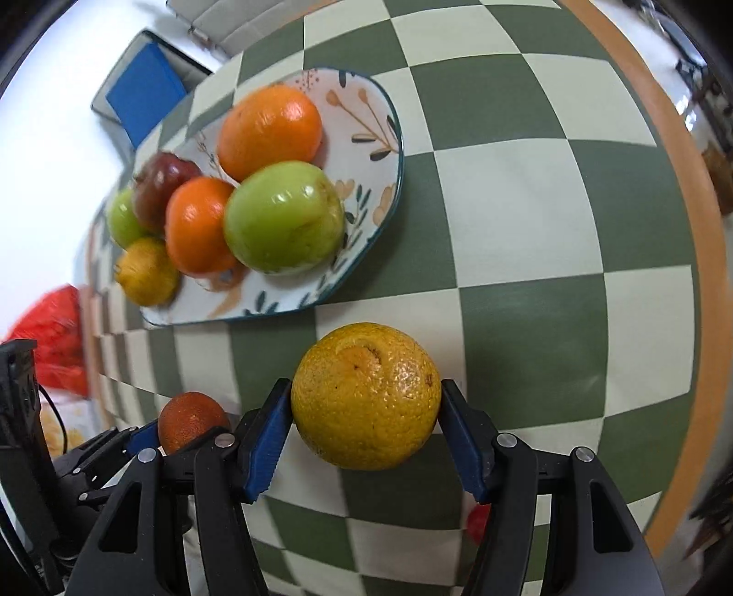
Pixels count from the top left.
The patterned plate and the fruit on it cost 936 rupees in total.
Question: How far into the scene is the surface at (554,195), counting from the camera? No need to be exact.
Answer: About 11 cm.

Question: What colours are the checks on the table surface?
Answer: The checks are dark green and off-white.

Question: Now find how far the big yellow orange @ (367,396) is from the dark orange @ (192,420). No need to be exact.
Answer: About 12 cm.

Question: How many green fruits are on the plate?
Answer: There are two green fruits on the plate.

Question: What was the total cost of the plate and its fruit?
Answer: The total cost was 936 rupees.

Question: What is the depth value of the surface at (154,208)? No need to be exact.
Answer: About 15 cm.

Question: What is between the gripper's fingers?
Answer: A round yellow-orange citrus fruit

